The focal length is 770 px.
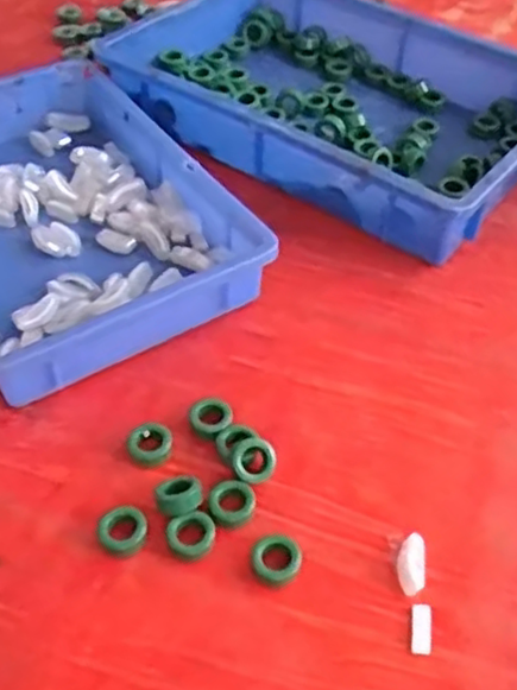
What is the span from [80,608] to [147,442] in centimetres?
12.0

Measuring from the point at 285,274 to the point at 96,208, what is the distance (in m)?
0.182

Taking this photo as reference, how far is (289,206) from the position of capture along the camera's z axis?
76.8cm

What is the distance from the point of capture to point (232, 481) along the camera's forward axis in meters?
0.515

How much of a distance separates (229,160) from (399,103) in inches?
9.43

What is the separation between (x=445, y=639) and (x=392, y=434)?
0.529 ft

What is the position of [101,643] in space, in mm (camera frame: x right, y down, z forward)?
(-92, 176, 458)

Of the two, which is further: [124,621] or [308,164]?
[308,164]

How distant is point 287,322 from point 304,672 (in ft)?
0.954

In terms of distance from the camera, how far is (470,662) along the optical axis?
0.445 metres

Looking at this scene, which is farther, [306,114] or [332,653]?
[306,114]

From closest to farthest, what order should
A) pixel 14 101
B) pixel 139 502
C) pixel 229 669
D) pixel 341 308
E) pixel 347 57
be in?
pixel 229 669 < pixel 139 502 < pixel 341 308 < pixel 14 101 < pixel 347 57

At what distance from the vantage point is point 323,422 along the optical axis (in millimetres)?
579

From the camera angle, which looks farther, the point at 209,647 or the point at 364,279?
the point at 364,279

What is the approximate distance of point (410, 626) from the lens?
45.8 centimetres

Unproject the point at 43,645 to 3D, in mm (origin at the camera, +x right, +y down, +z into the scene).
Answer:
(-125, 176, 455)

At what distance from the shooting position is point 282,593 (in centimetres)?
47.9

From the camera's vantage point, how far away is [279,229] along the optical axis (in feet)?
2.403

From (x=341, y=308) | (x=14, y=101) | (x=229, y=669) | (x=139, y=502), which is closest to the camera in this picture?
(x=229, y=669)

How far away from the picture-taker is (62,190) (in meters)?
0.716

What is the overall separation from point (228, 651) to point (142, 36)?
2.182 ft

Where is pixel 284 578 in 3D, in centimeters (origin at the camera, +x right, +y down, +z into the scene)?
(1.6, 14.4, 47.1)

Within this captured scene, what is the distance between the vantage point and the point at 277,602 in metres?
0.476
